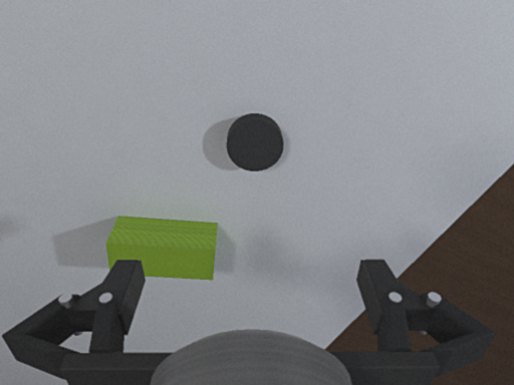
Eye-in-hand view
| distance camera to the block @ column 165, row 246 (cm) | 29.4 |
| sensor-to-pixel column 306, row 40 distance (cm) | 24.6 |
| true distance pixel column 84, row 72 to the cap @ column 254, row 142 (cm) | 12.7 |
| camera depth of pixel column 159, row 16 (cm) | 23.4 |
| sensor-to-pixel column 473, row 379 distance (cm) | 194.0 |
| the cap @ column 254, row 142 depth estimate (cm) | 27.2 |
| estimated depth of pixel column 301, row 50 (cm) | 24.9 |
